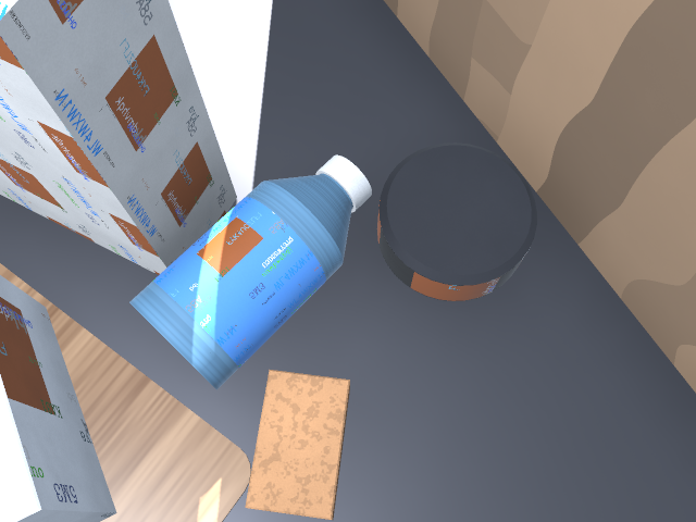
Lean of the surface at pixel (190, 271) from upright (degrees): 69°
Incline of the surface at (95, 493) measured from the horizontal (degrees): 90°
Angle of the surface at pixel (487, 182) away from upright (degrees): 90°
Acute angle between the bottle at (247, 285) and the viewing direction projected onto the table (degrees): 44°
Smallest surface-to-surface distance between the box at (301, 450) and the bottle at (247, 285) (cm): 1.1 cm
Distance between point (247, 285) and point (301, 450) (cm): 8.3 cm
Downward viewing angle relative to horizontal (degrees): 68°
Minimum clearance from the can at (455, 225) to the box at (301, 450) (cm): 6.5 cm
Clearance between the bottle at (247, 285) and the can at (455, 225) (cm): 0.5 cm
